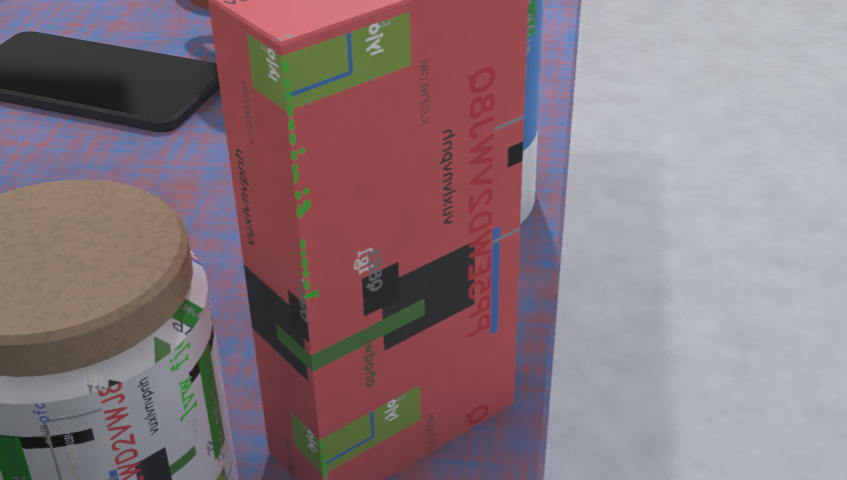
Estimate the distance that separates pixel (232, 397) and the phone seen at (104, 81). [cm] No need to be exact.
Approx. 27 cm.
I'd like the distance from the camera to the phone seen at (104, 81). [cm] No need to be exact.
Approx. 66 cm.
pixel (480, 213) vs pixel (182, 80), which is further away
Pixel (182, 80).
